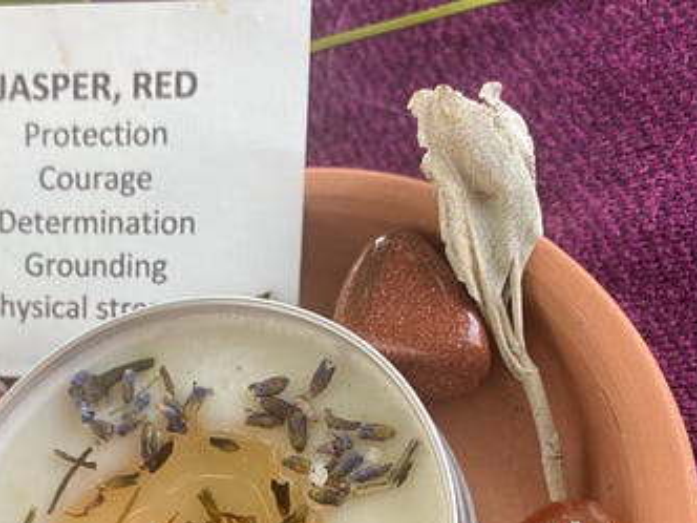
Depth estimate for the polished brown stone at (416,316), please. I need it in centimeters. Round it. Reply in plain English.
The polished brown stone at (416,316) appears at a camera distance of 27 cm.

Measure how far the point at (150,326) and the point at (416,328) are from each other. I need it in centimeters. Round it. Reply in plain English.
The direct distance between the point at (150,326) and the point at (416,328) works out to 4 cm.

Determine the distance from the point at (513,78) to the polished brown stone at (416,316). I need it in centimeters. Round it. Reply in plain English.
The distance from the point at (513,78) to the polished brown stone at (416,316) is 5 cm.

Need depth of the point at (416,328) from the camera. I need it in centimeters. Round it. Reply in plain English.
The camera sees the point at (416,328) at a depth of 27 cm.

Judge whether the point at (305,240) lies more than 18 cm away from the camera. Yes or no?
Yes.

